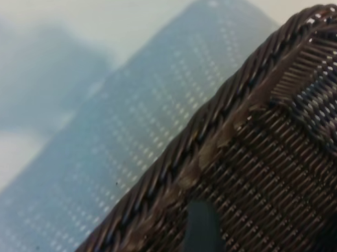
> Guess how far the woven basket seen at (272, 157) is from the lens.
About 27.5 centimetres from the camera.
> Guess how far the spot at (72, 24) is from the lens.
About 27.1 centimetres from the camera.
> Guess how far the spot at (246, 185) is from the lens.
About 27.0 centimetres from the camera.
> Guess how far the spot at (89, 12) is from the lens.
About 27.5 centimetres from the camera.
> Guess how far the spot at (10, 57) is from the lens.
About 25.7 centimetres from the camera.
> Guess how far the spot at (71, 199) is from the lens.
About 26.5 centimetres from the camera.
